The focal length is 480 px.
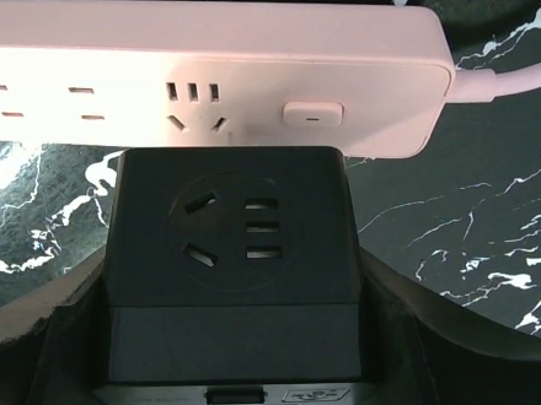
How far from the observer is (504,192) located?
20.6cm

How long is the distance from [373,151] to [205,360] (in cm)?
9.5

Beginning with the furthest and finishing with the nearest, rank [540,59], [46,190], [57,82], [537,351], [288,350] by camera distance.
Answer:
[46,190] > [540,59] > [57,82] > [288,350] > [537,351]

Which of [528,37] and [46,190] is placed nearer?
[528,37]

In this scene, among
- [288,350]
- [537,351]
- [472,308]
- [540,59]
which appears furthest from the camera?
[472,308]

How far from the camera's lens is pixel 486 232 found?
0.729 ft

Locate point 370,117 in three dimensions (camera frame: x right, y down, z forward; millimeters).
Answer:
(31, -27, 151)

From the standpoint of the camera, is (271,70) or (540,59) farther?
(540,59)

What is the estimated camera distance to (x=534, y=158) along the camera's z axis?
194 mm

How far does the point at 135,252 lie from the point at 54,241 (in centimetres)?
15.7

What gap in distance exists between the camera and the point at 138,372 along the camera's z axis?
3.70 inches

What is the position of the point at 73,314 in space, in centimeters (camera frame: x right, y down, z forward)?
(-3.7, 2.1, 8.9)

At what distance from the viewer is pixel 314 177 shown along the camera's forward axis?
120 millimetres

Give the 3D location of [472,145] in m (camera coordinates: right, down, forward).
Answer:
(0.078, -0.022, 0.192)

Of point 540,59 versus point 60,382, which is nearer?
point 60,382

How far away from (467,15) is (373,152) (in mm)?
54

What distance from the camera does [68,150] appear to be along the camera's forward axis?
20.1 centimetres

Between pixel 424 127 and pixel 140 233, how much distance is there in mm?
96

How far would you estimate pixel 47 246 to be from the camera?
24.3cm

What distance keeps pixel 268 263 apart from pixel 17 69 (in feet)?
0.33

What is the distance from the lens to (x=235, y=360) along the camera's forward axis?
0.10m

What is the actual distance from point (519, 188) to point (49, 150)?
199 millimetres

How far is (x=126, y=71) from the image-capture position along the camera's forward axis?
13.9 centimetres
